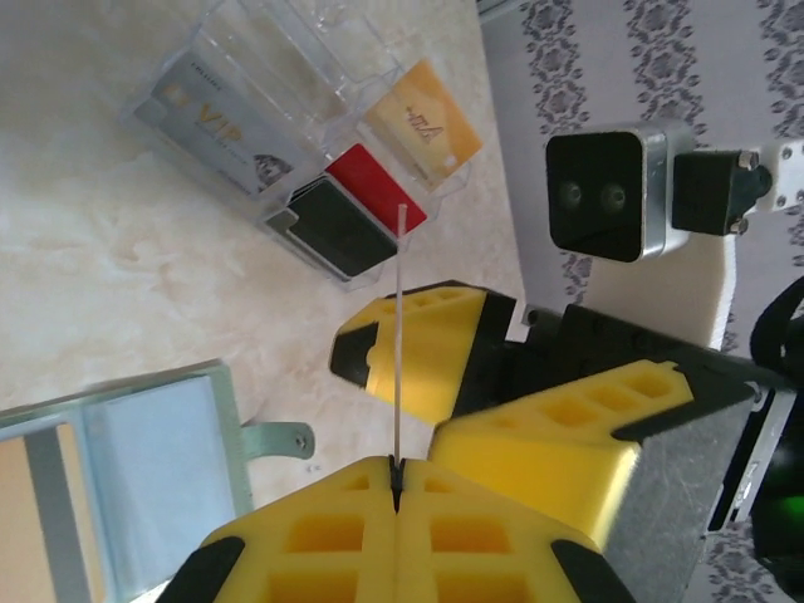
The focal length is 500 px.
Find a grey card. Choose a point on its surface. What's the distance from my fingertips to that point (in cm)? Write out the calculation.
Where the fingertips would meet: pixel (397, 486), depth ≈ 9.4 cm
Grey card: pixel (194, 107), depth ≈ 27.1 cm
Ahead = object depth - fingertip depth = 27.1 - 9.4 = 17.7 cm
Right of the fingertips ≈ -11.1 cm
Down from the fingertips ≈ -14.4 cm
Straight-line distance = √(ahead² + right² + down²) = √(17.7² + (-11.1)² + (-14.4)²) = 25.4 cm
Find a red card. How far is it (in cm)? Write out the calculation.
Position in the image: (361, 175)
Edge pixels: (363, 205), (392, 178)
Apparent size = √((392 - 363)² + (205 - 178)²) = 40 px
Real size ≈ 2.7 cm
Distance from the camera = focal length · real size / apparent size = 500 · 2.7 / 40 = 33.8 cm
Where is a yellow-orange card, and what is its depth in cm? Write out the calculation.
Position in the image: (417, 118)
Edge pixels: (394, 153), (454, 101)
Apparent size = √((454 - 394)² + (153 - 101)²) = 79 px
Real size ≈ 5.5 cm
Distance from the camera = focal length · real size / apparent size = 500 · 5.5 / 79 = 34.8 cm
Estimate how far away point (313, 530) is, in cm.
7.1
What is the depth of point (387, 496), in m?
0.075
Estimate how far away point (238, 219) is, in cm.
32.2
